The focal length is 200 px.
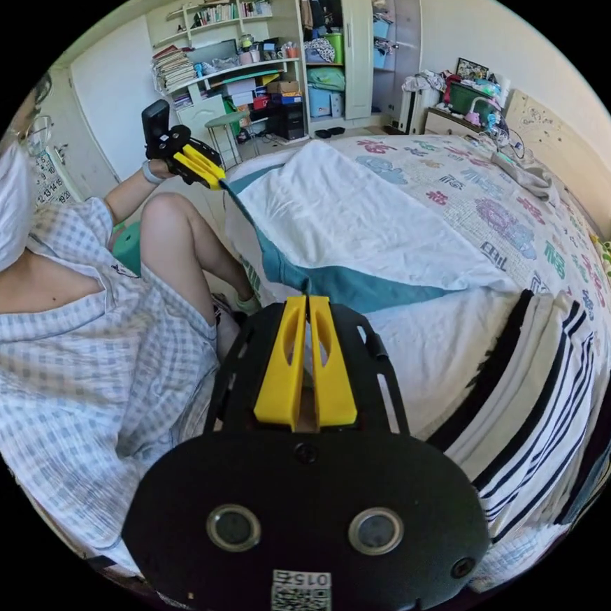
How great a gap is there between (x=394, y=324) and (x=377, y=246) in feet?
0.399

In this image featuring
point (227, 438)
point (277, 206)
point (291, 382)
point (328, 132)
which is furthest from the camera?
point (328, 132)

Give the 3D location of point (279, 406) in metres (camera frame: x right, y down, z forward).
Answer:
(-0.009, 0.034, 0.062)

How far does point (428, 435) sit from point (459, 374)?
81 mm

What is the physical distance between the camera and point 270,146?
1.629 metres

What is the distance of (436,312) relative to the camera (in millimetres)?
224

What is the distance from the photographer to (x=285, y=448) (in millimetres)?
46

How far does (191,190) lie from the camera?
1381 millimetres

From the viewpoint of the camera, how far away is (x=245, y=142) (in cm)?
179.2

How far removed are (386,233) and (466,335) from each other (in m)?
0.190

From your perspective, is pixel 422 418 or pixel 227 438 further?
pixel 422 418

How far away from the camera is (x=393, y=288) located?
0.778 feet

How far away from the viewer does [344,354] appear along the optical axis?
80 millimetres

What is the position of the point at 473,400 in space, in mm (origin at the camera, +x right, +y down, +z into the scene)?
(206, 118, 172)

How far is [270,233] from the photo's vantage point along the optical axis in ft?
1.030

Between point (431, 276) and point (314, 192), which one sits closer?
point (431, 276)

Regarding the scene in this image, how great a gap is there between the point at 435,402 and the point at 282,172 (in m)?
0.479

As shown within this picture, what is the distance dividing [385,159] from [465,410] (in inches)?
22.78

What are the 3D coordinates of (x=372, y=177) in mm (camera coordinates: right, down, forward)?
(147, -276, 361)

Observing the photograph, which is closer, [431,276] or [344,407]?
[344,407]

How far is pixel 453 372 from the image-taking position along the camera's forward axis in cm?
18.9

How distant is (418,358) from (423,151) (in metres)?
0.683

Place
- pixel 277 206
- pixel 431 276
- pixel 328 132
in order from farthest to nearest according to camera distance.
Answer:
1. pixel 328 132
2. pixel 277 206
3. pixel 431 276
